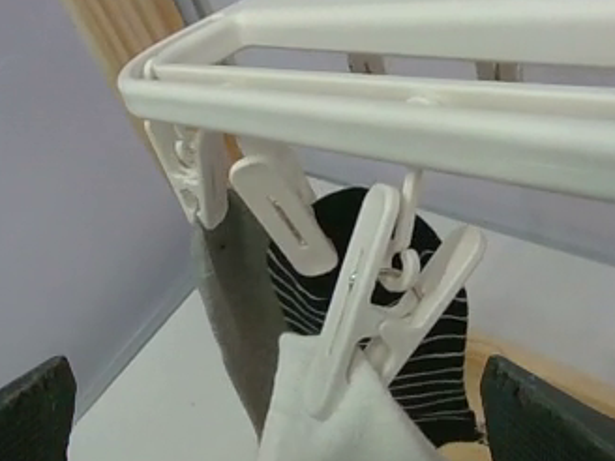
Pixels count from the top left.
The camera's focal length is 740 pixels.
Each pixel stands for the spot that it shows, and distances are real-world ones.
[request] If I drew a straight line from the spot at x=111, y=441 to the spot at x=321, y=426, how long would it be? Tell me briefly.
[reply] Around 615 millimeters, point to point.
[request] Estimate how far the spot at x=220, y=420 lies from the spot at x=606, y=253 in the physical scene. Tell me briefly.
[reply] That's roughly 399 millimeters.
[request] Distance of the spot at x=220, y=420 from the lens? Tell me briefly.
[reply] Estimated at 698 millimeters.
[request] Guess how far the spot at x=514, y=295 is from the lens. Tell me briefly.
[reply] That's 695 millimeters.
[request] Could you figure out which of the spot at x=411, y=156 and the spot at x=111, y=441 is farther away? Tell me briefly.
[reply] The spot at x=111, y=441 is the more distant one.
[request] Which is at less depth: the spot at x=565, y=223 or the spot at x=321, y=426? Tell me briefly.
[reply] The spot at x=321, y=426, I think.
